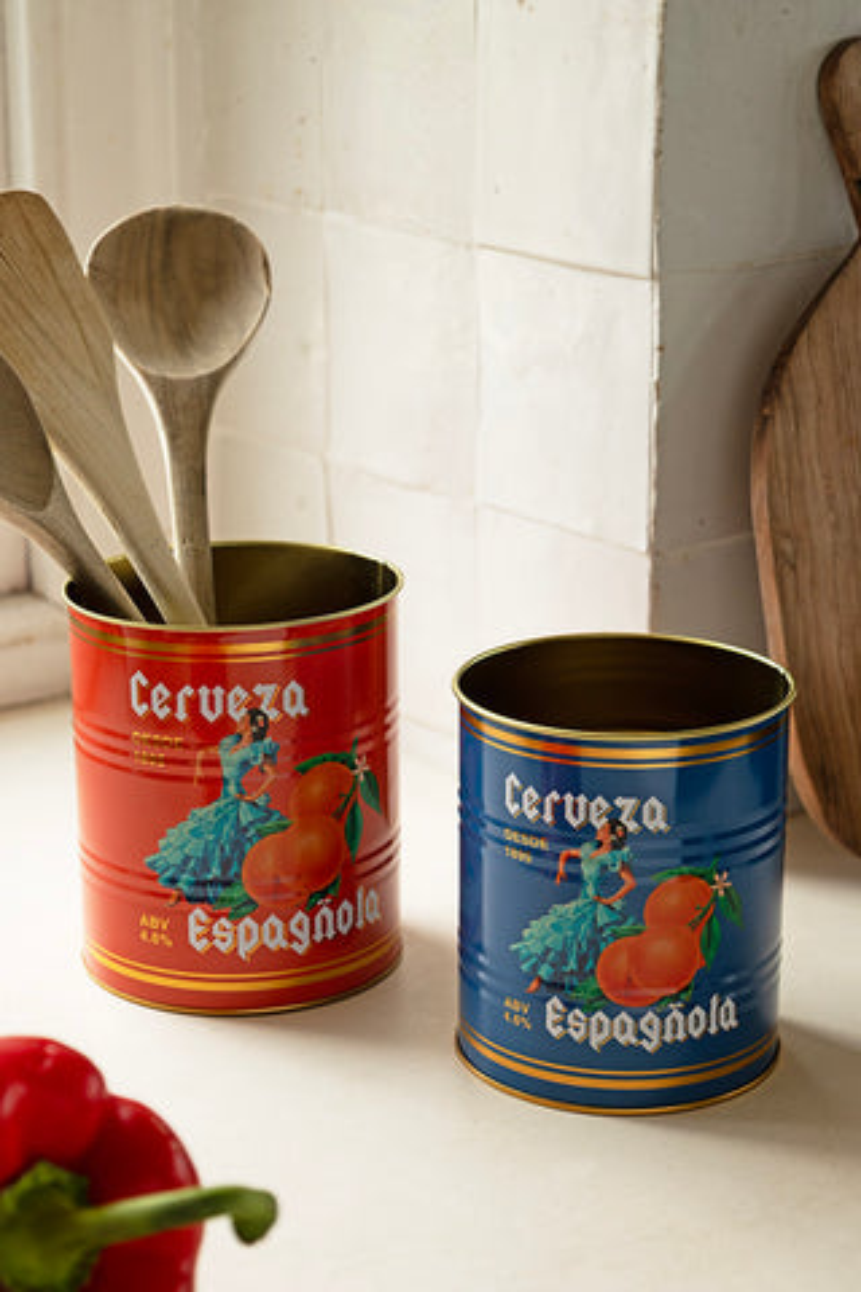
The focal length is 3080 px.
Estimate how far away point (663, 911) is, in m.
1.142
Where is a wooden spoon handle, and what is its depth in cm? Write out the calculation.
Location: (189, 475)
Opposite edges: (178, 380), (211, 623)
Span in pixels = √((211 - 178)² + (623 - 380)²) = 245 px
Physical span ≈ 10.1 cm
Depth = focal length × physical span / span in pixels = 3080 × 10.1 / 245 = 127.0 cm
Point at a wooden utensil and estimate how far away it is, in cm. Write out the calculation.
Location: (184, 343)
Opposite edges: (173, 208), (211, 617)
Span in pixels = √((211 - 173)² + (617 - 208)²) = 411 px
Physical span ≈ 17.1 cm
Depth = focal length × physical span / span in pixels = 3080 × 17.1 / 411 = 128.1 cm
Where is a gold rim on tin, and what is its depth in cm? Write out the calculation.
Location: (622, 687)
Opposite edges: (456, 685), (792, 690)
Span in pixels = √((792 - 456)² + (690 - 685)²) = 336 px
Physical span ≈ 13.5 cm
Depth = focal length × physical span / span in pixels = 3080 × 13.5 / 336 = 123.8 cm
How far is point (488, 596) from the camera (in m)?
1.451
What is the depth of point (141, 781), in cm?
122.4
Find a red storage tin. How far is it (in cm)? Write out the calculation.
Location: (240, 787)
Opposite edges: (213, 1013), (273, 545)
Span in pixels = √((273 - 213)² + (1013 - 545)²) = 472 px
Physical span ≈ 18.8 cm
Depth = focal length × physical span / span in pixels = 3080 × 18.8 / 472 = 122.7 cm
